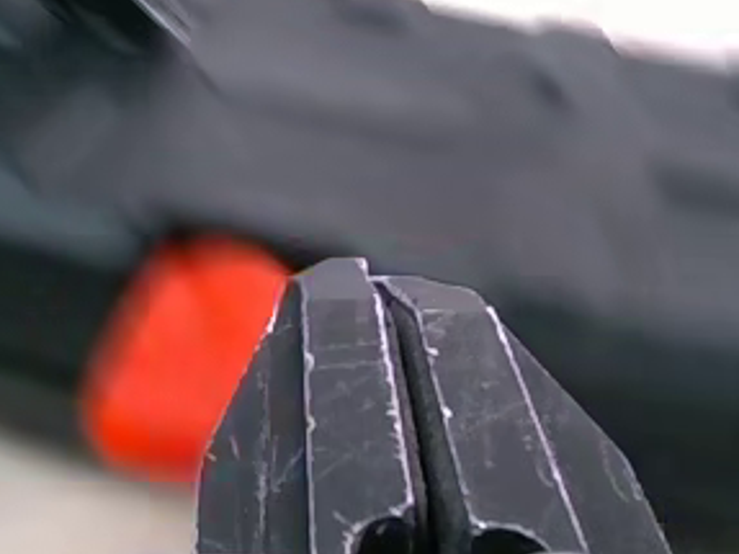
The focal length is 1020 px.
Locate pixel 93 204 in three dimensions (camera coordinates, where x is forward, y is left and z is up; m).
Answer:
(0.173, 0.048, 0.013)

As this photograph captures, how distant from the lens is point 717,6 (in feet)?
1.511

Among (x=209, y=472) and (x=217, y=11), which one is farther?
(x=217, y=11)

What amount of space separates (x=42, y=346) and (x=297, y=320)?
112 mm

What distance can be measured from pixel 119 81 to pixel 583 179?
0.093m

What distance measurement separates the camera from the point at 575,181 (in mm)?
189

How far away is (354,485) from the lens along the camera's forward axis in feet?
0.215

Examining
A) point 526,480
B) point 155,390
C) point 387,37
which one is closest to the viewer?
point 526,480

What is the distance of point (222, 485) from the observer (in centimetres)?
7.0

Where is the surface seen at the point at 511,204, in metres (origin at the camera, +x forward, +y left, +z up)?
(0.179, -0.025, 0.013)

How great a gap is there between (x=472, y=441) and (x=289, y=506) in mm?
13

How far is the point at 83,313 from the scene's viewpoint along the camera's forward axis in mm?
175

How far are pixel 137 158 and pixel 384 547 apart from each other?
13.3cm

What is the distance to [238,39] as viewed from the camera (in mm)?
223

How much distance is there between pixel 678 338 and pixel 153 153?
98 millimetres

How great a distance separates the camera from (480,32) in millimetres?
229

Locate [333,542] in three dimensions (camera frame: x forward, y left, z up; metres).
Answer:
(0.062, 0.002, -0.016)

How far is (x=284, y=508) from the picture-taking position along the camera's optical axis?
6.6cm

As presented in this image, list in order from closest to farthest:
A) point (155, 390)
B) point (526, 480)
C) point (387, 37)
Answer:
point (526, 480), point (155, 390), point (387, 37)

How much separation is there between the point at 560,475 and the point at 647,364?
109mm

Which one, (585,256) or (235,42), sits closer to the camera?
(585,256)

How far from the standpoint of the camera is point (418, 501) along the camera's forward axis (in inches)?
2.61

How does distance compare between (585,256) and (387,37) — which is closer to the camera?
(585,256)
